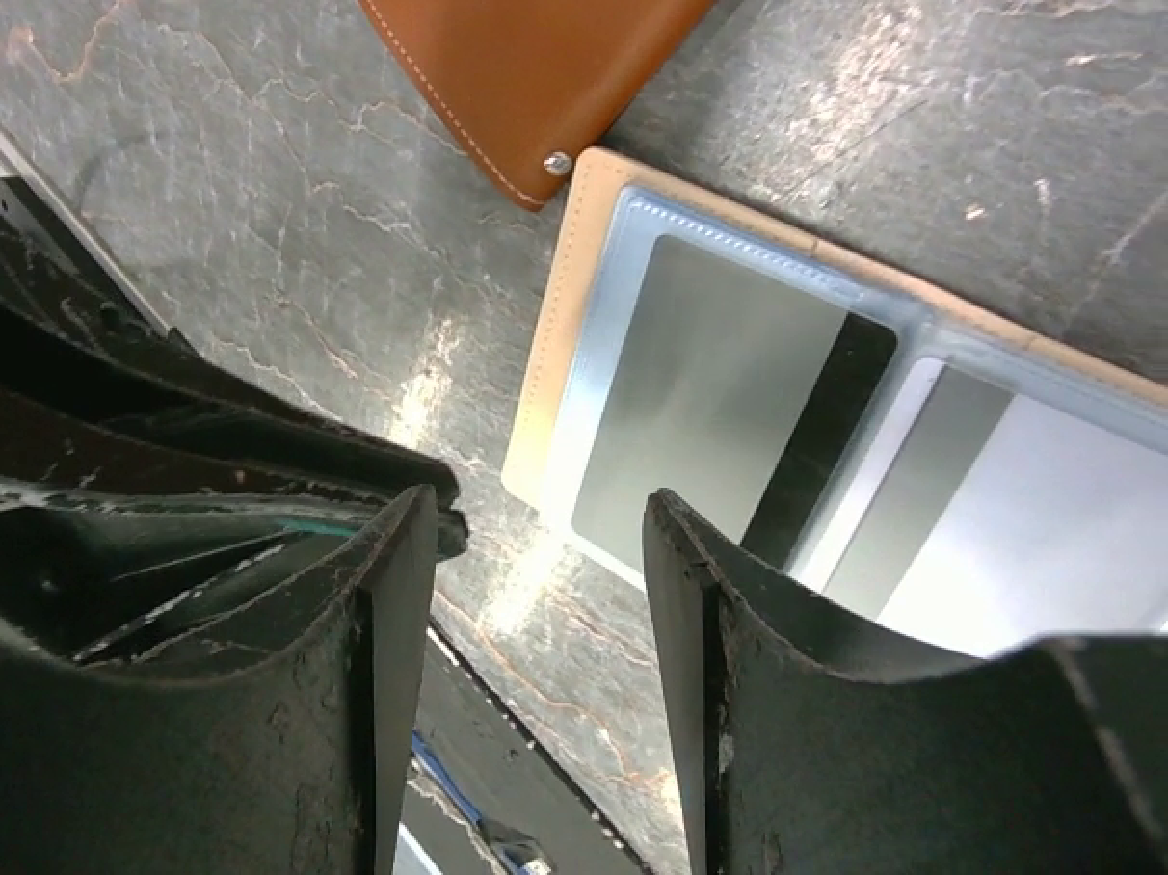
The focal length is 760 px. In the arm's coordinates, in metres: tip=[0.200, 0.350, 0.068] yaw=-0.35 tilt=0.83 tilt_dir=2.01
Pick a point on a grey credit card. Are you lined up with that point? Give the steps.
Grey credit card: at (716, 384)
Spot straight below the gripper: (657, 434)
Offset right in the picture ≈ 0.015 m
Offset up in the picture ≈ 0.016 m
Picture right, in the arm's axes = (cos(yaw), sin(yaw)) = (cos(-0.35), sin(-0.35)) = (0.939, -0.343)
Picture up, in the arm's axes = (-sin(yaw), cos(yaw)) = (0.343, 0.939)
Move = offset right · picture right + offset up · picture up = 0.015 · (0.939, -0.343) + 0.016 · (0.343, 0.939) = (0.020, 0.010) m
Goal = tip + move = (0.200, 0.350) + (0.020, 0.010) = (0.220, 0.360) m
Length of the move = √(0.020² + 0.010²) = 0.022 m
Lined up (within 0.02 m)? 0.022 ≥ 0.02, so no
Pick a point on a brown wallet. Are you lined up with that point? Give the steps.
Brown wallet: at (515, 29)
Spot straight below the gripper: (657, 434)
Offset right in the picture ≈ -0.034 m
Offset up in the picture ≈ 0.092 m
Picture right, in the arm's axes = (cos(yaw), sin(yaw)) = (cos(-0.35), sin(-0.35)) = (0.939, -0.343)
Picture up, in the arm's axes = (-sin(yaw), cos(yaw)) = (0.343, 0.939)
Move = offset right · picture right + offset up · picture up = -0.034 · (0.939, -0.343) + 0.092 · (0.343, 0.939) = (0.000, 0.098) m
Goal = tip + move = (0.200, 0.350) + (0.000, 0.098) = (0.200, 0.448) m
Length of the move = √(0.000² + 0.098²) = 0.098 m
Lined up (within 0.02 m)? 0.098 ≥ 0.02, so no
